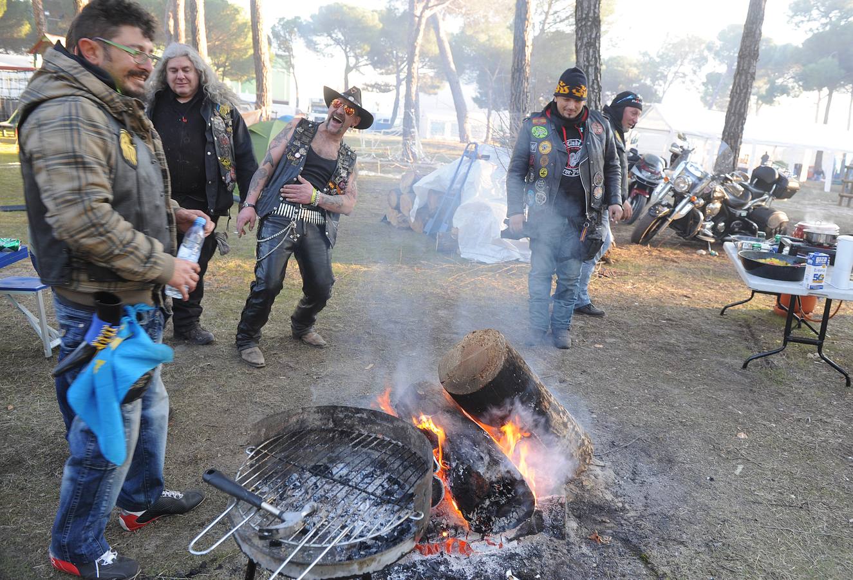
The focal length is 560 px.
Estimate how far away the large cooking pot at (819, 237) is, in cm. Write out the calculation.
Opposite edges: (803, 236), (839, 234)
Physical size: about 30.6 cm
Apparent size = sqrt((839 - 803)^2 + (236 - 234)^2) = 36 px
Distance = focal length * physical size / apparent size = 560 * 30.6 / 36 = 476.0 cm
